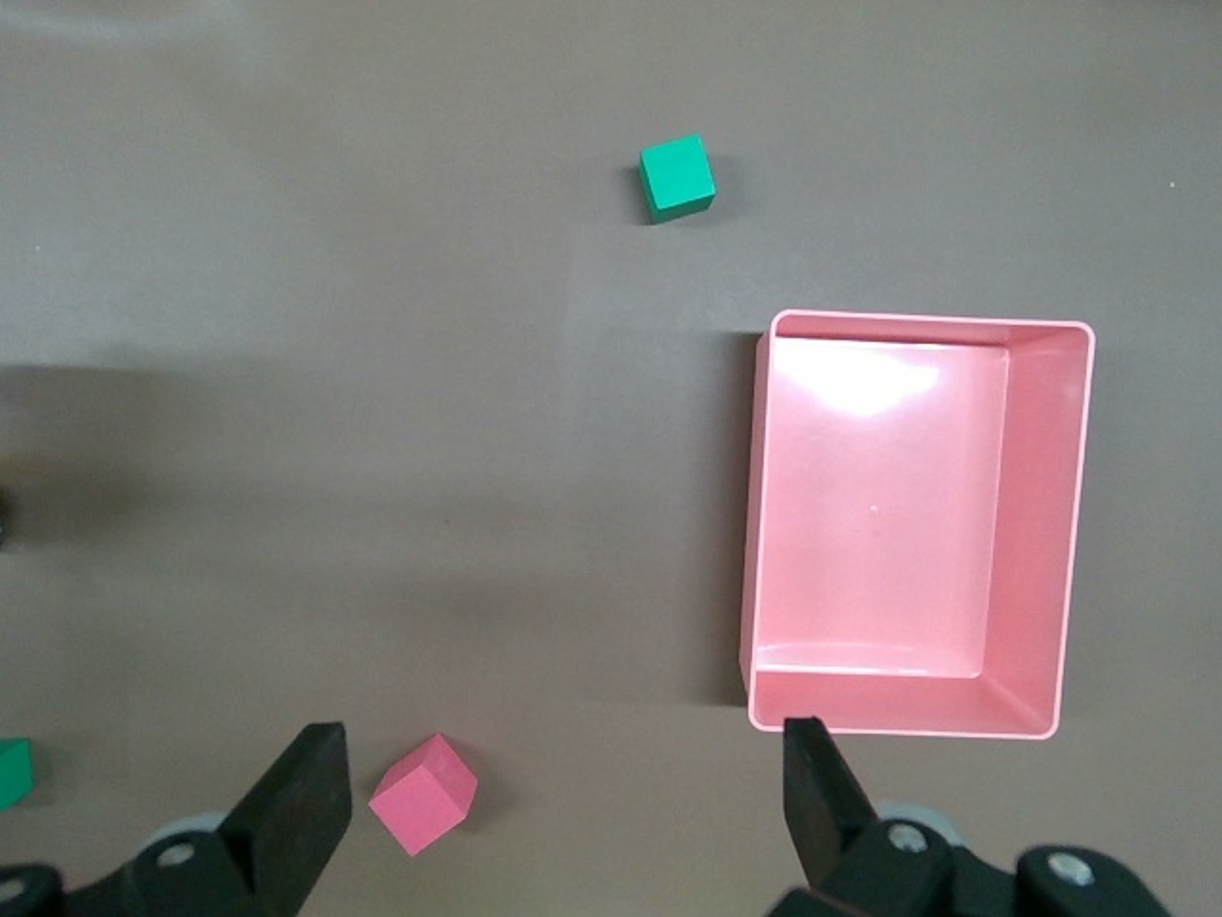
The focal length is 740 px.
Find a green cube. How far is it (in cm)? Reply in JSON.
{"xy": [676, 176], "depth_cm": 57.9}
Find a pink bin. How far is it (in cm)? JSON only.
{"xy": [919, 440], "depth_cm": 64.6}
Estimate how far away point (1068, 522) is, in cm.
56.4
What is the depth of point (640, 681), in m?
0.667
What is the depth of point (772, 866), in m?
0.682
